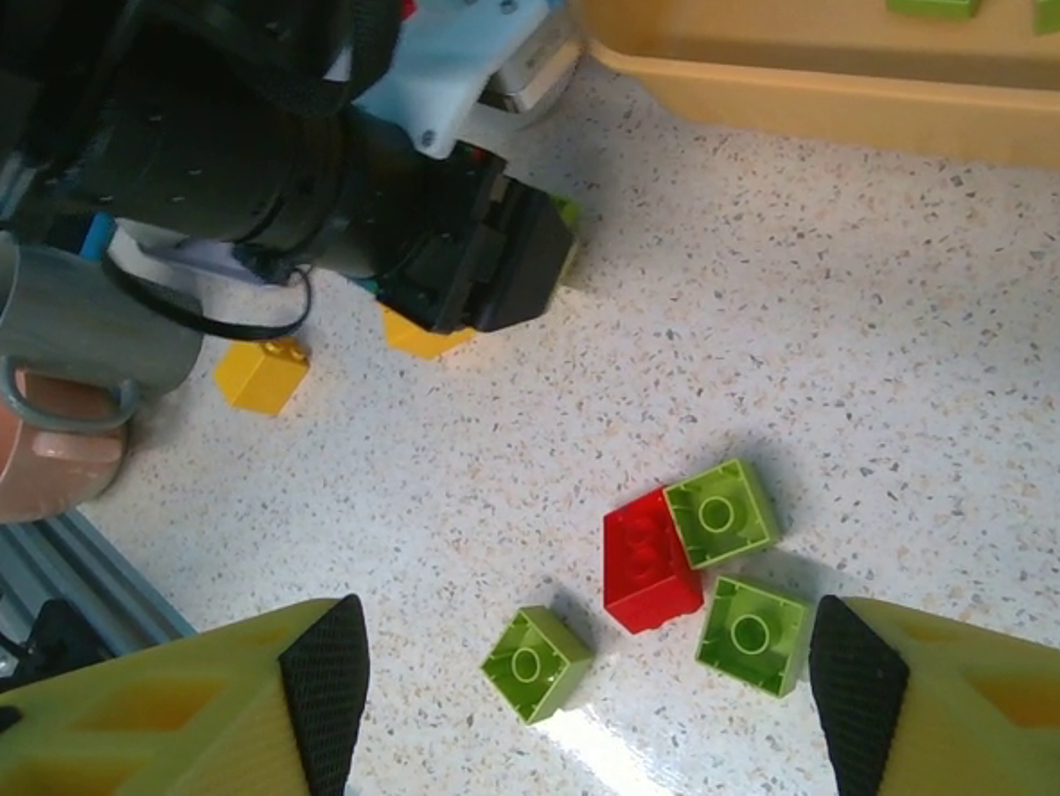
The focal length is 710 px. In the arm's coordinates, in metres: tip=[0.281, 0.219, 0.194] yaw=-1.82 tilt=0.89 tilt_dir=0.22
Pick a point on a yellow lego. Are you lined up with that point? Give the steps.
Yellow lego: pixel (257, 374)
Where the gripper would land if it went straight down: (843, 605)
Gap right in the image: about -0.298 m
Gap up in the image: about 0.126 m
Image right, in the arm's axes = (cos(yaw), sin(yaw)) = (cos(-1.82), sin(-1.82)) = (-0.247, -0.969)
Image up, in the arm's axes = (-sin(yaw), cos(yaw)) = (0.969, -0.247)
Move = gap right * image right + gap up * image up = -0.298 * (-0.247, -0.969) + 0.126 * (0.969, -0.247) = (0.196, 0.258) m
Goal = tip + move = (0.281, 0.219) + (0.196, 0.258) = (0.477, 0.477) m
Distance to move = sqrt(0.196^2 + 0.258^2) = 0.324 m
Lined up (within 0.02 m)? 0.324 >= 0.02, so no
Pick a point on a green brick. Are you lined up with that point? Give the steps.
Green brick: pixel (536, 662)
Where the gripper would land if it went straight down: (843, 605)
Gap right in the image: about -0.116 m
Gap up in the image: about -0.020 m
Image right, in the arm's axes = (cos(yaw), sin(yaw)) = (cos(-1.82), sin(-1.82)) = (-0.247, -0.969)
Image up, in the arm's axes = (-sin(yaw), cos(yaw)) = (0.969, -0.247)
Move = gap right * image right + gap up * image up = -0.116 * (-0.247, -0.969) + (-0.020) * (0.969, -0.247) = (0.009, 0.117) m
Goal = tip + move = (0.281, 0.219) + (0.009, 0.117) = (0.290, 0.336) m
Distance to move = sqrt(0.009^2 + 0.117^2) = 0.117 m
Lined up (within 0.02 m)? 0.117 >= 0.02, so no
